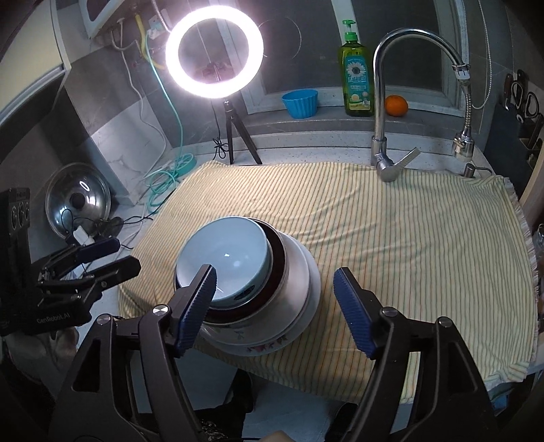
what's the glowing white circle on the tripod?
it's a ring light that's switched on.
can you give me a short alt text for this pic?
black robot grippers near a stack of bowls and plates on a striped cloth, with a ring light and a faucet behind.
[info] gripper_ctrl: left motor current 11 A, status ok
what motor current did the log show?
11 A
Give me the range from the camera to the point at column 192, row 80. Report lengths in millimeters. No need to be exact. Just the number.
445
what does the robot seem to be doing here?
it seems to be handling or sorting a stack of dishes on a striped cloth by the sink faucet.
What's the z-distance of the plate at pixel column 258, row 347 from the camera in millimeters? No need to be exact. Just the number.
226
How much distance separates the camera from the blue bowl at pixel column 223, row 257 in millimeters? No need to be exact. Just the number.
229
